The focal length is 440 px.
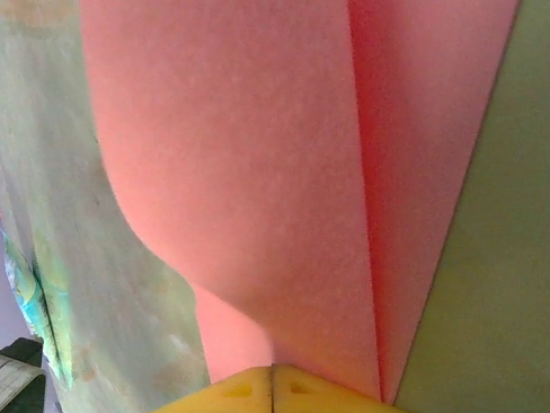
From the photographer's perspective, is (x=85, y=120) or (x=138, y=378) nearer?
(x=85, y=120)

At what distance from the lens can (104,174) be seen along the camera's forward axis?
16.2 centimetres

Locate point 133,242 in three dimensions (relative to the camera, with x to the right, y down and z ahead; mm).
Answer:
(-51, 13, 156)

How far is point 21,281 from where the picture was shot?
391 millimetres

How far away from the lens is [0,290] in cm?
63.2

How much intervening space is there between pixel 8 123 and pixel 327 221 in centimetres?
31.8

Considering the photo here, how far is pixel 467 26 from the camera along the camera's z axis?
0.158 ft

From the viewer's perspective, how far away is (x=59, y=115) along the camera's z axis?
19.2cm

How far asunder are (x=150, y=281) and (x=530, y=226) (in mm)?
130

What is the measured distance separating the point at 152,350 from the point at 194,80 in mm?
139

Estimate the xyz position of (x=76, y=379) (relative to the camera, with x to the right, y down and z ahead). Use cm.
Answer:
(-18.1, 15.7, 38.8)

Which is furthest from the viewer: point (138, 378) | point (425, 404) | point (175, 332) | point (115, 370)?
point (115, 370)

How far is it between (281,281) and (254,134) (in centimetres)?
2.4

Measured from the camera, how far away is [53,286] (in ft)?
1.122

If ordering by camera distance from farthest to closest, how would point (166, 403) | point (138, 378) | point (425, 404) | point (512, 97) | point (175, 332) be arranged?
point (138, 378)
point (166, 403)
point (175, 332)
point (425, 404)
point (512, 97)

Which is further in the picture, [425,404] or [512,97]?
[425,404]

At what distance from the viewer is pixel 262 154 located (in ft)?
0.207

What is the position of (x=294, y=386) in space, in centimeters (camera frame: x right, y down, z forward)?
(0.4, 3.3, 7.9)

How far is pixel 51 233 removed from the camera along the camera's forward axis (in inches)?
11.28

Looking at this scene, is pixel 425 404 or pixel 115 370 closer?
pixel 425 404

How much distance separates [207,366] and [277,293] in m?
0.066

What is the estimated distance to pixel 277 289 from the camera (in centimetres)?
7.2

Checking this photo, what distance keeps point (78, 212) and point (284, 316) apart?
0.551ft
